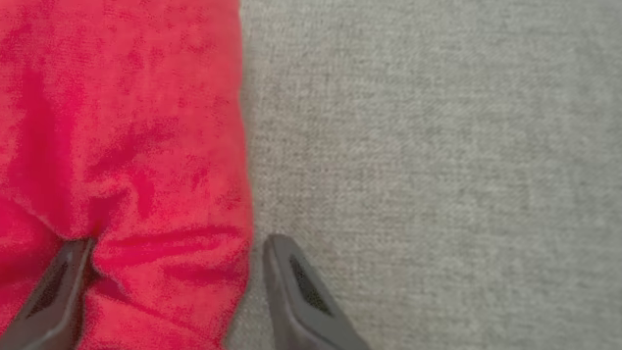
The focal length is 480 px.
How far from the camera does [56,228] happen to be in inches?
3.58

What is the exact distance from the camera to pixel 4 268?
0.088m

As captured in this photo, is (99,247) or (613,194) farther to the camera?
(613,194)

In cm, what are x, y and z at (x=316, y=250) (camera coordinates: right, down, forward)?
(0.1, 1.6, 10.5)

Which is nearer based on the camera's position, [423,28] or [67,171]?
[67,171]

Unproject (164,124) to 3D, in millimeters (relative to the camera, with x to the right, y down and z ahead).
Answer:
(-29, -10, 93)

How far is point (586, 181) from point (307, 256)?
0.060m

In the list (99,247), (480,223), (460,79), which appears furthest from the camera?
(460,79)

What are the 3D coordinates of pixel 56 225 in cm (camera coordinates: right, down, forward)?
(-5.2, 1.0, 9.1)

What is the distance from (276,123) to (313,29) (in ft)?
0.116

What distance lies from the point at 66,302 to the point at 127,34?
0.054 metres

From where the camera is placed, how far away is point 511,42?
139 mm

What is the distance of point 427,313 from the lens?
98mm

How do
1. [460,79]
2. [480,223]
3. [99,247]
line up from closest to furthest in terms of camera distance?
[99,247]
[480,223]
[460,79]

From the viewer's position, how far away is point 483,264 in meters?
0.104

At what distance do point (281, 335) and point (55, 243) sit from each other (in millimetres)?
52

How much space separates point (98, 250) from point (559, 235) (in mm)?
92

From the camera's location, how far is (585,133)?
12.2cm

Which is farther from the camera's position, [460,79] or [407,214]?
[460,79]

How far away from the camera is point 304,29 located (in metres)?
0.146

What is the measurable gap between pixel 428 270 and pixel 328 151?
3.6 centimetres

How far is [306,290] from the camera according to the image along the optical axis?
0.304 ft

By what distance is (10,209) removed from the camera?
9.0 cm
